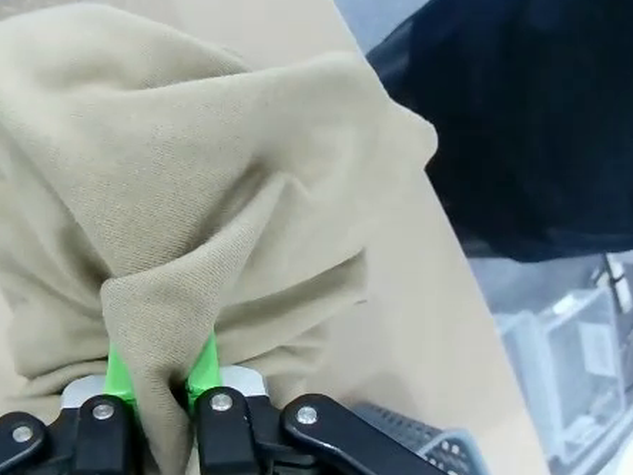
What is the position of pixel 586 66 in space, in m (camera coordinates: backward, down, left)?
(-0.350, -0.129, -0.213)

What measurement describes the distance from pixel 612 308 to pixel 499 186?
57.94 inches

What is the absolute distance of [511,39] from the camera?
404mm

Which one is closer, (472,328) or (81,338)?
(81,338)

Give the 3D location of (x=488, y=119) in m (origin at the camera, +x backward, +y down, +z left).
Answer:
(-0.463, -0.110, -0.164)

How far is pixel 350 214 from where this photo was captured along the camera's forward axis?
14.6 cm

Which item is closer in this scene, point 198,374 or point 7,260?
point 198,374

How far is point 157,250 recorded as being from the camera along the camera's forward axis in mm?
105

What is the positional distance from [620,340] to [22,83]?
216.9 centimetres

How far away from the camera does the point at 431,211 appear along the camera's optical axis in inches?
17.91

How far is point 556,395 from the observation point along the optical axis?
152.5 centimetres

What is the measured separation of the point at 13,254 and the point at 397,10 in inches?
59.45

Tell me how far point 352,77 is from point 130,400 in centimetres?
9.6

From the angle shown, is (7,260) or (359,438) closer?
(359,438)

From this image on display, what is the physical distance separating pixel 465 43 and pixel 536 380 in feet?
4.387

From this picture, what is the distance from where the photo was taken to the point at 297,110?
0.121 m

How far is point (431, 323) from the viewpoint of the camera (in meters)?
0.452

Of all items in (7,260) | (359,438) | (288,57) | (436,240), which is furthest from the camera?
(436,240)

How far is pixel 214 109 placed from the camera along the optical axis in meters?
0.106

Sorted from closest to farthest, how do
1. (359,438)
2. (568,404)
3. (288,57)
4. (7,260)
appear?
(359,438), (7,260), (288,57), (568,404)

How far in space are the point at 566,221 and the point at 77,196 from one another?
0.455m

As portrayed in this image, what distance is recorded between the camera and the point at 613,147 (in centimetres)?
36.1

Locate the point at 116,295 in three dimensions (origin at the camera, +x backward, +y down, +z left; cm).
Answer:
(-10.0, 1.2, 4.1)
